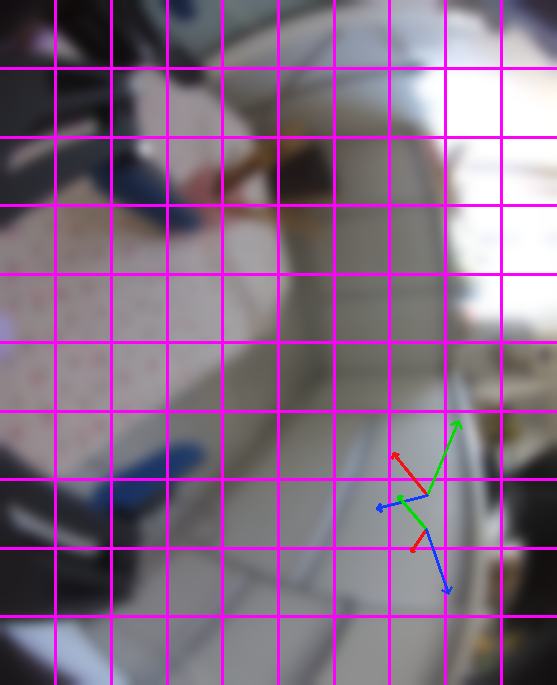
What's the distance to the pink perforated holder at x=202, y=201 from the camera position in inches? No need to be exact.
11
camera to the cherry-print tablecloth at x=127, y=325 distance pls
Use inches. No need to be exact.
11
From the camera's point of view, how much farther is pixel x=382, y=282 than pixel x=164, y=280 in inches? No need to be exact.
32
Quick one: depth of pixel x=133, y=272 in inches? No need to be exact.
12
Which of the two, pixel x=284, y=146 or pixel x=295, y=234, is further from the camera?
pixel x=295, y=234
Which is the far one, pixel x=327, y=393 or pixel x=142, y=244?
pixel x=327, y=393
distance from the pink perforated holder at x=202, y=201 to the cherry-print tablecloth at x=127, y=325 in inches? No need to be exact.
7
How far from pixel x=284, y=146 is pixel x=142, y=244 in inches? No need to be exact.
9
